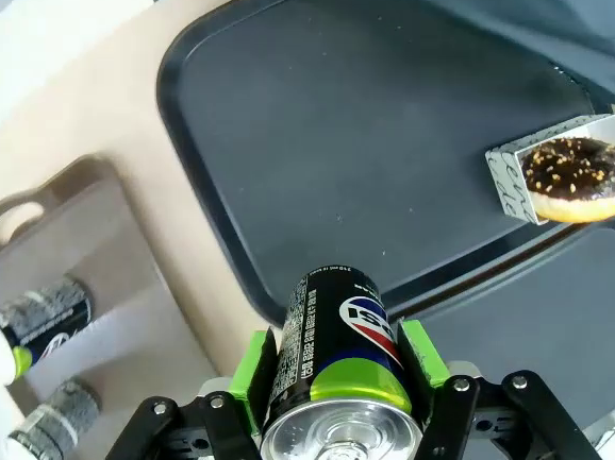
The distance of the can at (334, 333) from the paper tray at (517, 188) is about 18.8 centimetres.
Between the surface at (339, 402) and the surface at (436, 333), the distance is 23.2 centimetres.
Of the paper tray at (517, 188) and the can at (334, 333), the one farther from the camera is the paper tray.
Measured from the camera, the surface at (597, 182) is 17.9 centimetres away.
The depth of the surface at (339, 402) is 9.4 centimetres.
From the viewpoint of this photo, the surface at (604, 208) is 17.9 centimetres away.
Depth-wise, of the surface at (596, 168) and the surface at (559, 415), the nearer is the surface at (559, 415).
